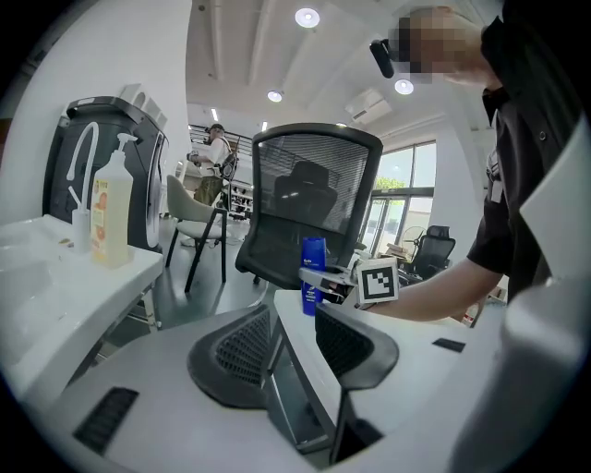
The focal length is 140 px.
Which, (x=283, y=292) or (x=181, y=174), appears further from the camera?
(x=181, y=174)

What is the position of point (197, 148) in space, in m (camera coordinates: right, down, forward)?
(-3.674, -3.526, 4.308)

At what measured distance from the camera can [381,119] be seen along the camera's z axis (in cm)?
351.4

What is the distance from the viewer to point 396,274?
0.196m

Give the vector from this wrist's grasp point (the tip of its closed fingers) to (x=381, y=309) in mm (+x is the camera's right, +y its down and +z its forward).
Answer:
(153, 73, 97)

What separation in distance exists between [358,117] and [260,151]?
5.260m

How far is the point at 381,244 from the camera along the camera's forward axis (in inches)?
166.91

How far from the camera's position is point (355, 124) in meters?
4.283

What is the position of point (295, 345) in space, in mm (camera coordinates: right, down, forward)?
(7, 186, 208)

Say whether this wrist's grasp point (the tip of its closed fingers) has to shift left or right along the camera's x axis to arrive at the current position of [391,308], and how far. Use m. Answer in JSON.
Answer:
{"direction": "right", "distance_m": 0.166}

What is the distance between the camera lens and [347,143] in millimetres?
342

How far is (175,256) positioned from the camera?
47.70 inches

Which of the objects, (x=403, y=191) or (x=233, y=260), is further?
(x=403, y=191)

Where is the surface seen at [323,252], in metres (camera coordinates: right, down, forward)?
(0.071, 0.032, 0.297)

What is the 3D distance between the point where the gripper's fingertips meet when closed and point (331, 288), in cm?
16.4

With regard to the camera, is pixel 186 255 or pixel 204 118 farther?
pixel 204 118

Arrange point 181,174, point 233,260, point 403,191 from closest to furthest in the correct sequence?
point 233,260 < point 181,174 < point 403,191

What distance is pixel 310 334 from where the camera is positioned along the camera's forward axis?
0.238 m

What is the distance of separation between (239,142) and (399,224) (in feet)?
21.583

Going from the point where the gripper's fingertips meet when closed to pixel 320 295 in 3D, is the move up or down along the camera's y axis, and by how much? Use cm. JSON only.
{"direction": "down", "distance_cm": 6.9}

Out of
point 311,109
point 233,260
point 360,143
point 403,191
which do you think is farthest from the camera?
point 311,109

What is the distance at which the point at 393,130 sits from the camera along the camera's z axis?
10.848ft

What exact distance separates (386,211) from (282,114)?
5.583 meters

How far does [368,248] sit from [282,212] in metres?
5.044

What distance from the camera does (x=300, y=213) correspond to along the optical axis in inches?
20.18

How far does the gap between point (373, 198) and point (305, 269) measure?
5.750 meters

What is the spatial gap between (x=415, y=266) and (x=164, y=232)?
347.9 cm
